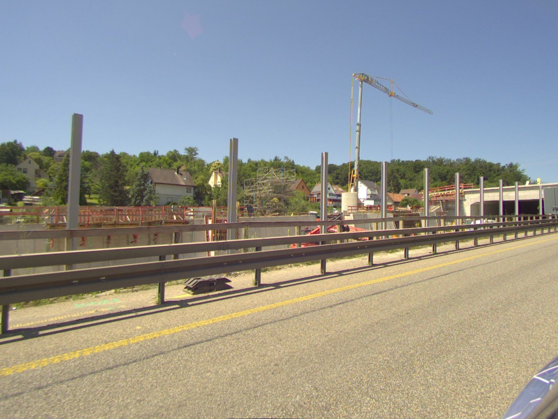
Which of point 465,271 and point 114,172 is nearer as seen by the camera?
point 465,271

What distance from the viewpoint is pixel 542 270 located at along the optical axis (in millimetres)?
8695

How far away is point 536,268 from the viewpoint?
29.1 ft

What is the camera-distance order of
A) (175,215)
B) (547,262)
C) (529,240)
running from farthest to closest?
(175,215)
(529,240)
(547,262)

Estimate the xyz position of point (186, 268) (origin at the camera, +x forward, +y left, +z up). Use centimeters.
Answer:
(3250, 878, -536)

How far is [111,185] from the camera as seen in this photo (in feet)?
175

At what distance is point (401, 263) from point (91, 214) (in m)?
25.7

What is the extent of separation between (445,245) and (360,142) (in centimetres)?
6004

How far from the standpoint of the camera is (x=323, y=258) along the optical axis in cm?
811

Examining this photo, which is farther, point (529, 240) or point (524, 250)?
point (529, 240)

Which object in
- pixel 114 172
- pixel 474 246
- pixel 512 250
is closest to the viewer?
pixel 512 250

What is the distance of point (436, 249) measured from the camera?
12.2 meters

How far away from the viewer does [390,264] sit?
9388 mm

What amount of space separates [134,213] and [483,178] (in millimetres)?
29620

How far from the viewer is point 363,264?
9.45 m

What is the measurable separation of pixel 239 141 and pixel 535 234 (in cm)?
1937

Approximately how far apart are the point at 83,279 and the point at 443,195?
70682 mm

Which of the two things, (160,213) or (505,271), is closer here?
(505,271)

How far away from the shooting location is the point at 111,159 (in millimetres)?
53579

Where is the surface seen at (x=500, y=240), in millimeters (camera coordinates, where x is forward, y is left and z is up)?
(16736, -10426, -1414)

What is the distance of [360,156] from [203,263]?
47.4 metres

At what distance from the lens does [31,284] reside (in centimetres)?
2442

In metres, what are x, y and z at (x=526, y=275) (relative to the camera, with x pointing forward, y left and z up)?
(7.95, -5.52, -1.41)
